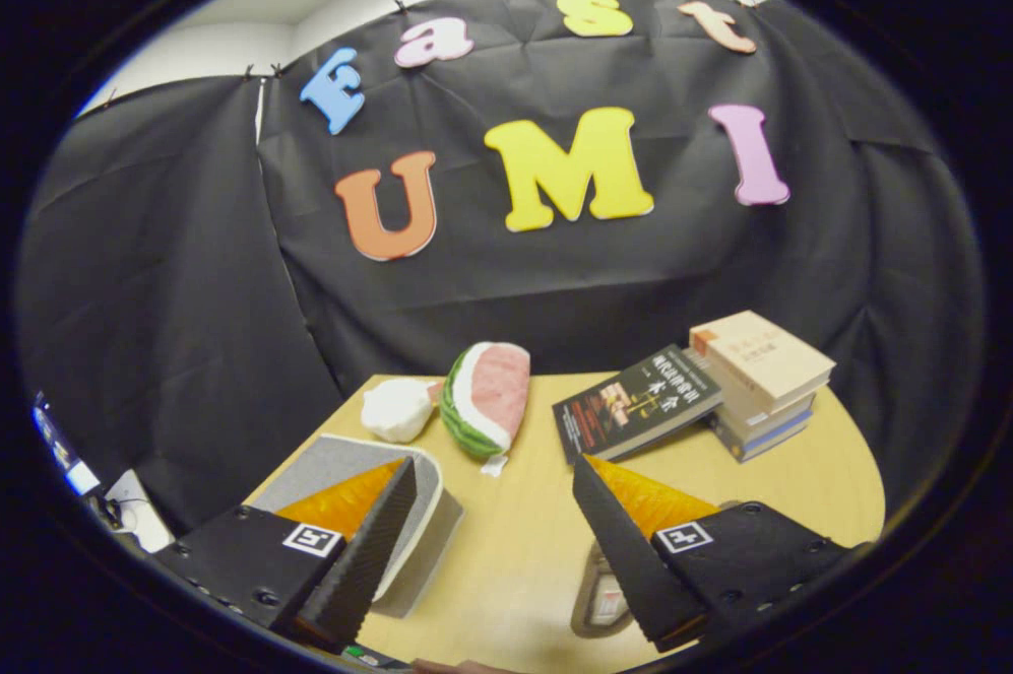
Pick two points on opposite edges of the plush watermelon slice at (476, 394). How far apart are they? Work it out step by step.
True size ≈ 14.6 cm
Edge pixels: (444, 384), (523, 410)
Size in pixels = √((523 − 444)² + (410 − 384)²) = 83 px
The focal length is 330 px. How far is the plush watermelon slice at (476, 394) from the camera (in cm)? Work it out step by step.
Depth = focal length × true size / size in pixels = 330 × 14.6 / 83 = 58.0 cm
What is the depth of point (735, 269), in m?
0.661
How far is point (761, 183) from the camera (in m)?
0.558
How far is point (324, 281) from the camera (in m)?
0.936
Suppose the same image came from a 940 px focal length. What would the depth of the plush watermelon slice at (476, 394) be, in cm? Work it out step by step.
Depth = focal length × true size / size in pixels = 940 × 14.6 / 83 = 165.3 cm
